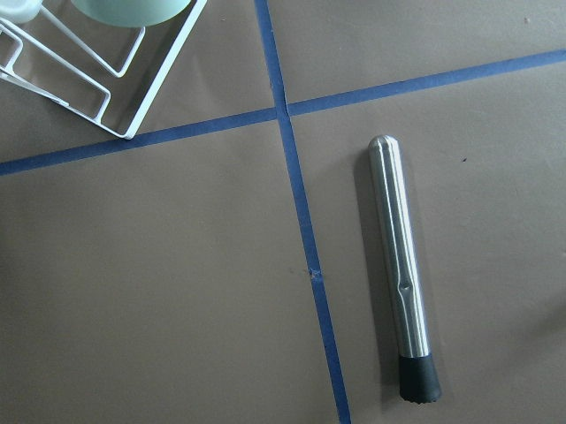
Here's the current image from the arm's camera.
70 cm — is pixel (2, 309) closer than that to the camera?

yes

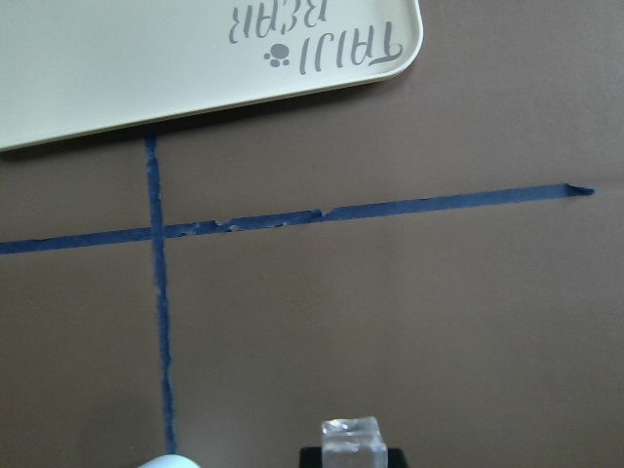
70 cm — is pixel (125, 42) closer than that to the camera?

yes

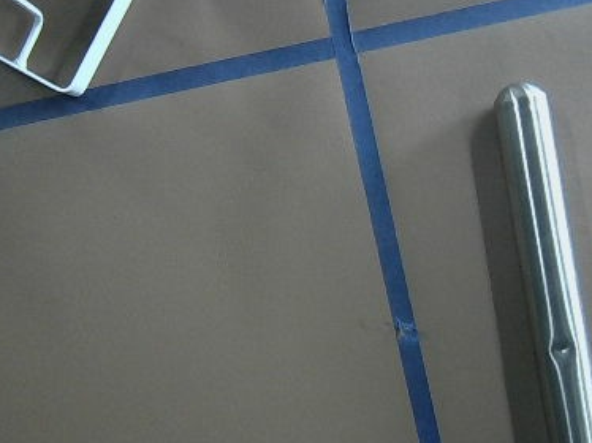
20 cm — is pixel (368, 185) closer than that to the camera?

no

